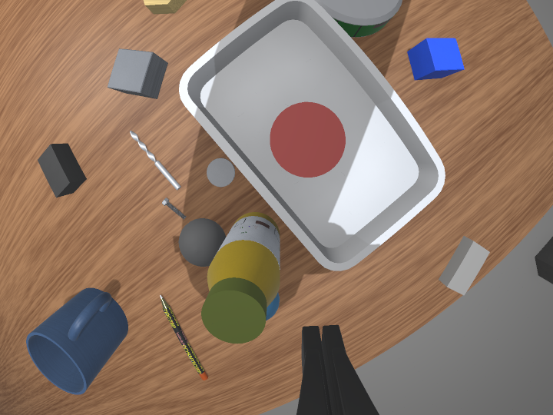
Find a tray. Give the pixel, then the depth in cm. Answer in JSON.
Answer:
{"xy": [335, 78], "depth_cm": 21.5}

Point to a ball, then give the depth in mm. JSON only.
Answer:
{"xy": [200, 241], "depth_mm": 208}

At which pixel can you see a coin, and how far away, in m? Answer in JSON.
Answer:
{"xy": [220, 172], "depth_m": 0.234}

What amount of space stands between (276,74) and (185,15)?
104 millimetres

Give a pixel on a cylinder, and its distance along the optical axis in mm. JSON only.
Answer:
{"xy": [307, 139], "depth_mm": 195}

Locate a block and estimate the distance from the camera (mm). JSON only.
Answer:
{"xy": [137, 73], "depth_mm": 186}

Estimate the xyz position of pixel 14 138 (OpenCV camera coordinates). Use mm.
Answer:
(-309, -81, 228)

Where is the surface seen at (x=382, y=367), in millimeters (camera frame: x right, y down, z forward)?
(552, 832, 1249)

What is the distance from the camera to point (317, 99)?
0.720ft

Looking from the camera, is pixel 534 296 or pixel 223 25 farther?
pixel 534 296

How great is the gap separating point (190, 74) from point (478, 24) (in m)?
0.289

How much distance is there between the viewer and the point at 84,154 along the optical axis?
233 millimetres

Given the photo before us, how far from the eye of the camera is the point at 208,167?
0.764ft

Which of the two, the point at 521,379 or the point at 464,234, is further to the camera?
the point at 521,379

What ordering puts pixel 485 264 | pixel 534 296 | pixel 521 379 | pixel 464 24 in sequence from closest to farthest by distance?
pixel 464 24 → pixel 485 264 → pixel 534 296 → pixel 521 379

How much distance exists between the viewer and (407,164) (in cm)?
22.9

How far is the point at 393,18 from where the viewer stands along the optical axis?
0.204 meters

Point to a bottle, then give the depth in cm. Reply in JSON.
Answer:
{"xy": [243, 280], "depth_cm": 13.1}

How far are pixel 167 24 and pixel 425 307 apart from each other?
0.378 metres

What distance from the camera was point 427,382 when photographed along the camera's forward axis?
4.213ft

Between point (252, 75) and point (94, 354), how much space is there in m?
0.284

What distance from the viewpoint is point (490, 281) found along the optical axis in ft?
3.769

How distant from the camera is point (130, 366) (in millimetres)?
284
